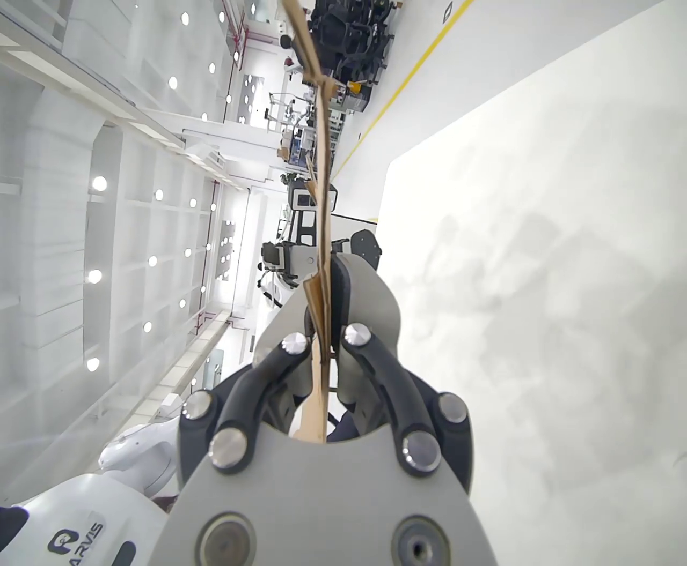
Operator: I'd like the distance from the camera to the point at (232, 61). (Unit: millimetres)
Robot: 6185 millimetres.
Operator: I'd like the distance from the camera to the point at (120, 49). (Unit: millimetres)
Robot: 3593 millimetres.
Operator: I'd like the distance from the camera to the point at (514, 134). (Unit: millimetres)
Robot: 280 millimetres.
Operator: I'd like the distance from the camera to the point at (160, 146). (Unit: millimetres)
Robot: 5085 millimetres.
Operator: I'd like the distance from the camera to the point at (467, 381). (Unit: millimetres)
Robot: 304 millimetres.
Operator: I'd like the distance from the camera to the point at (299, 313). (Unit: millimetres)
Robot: 100 millimetres.
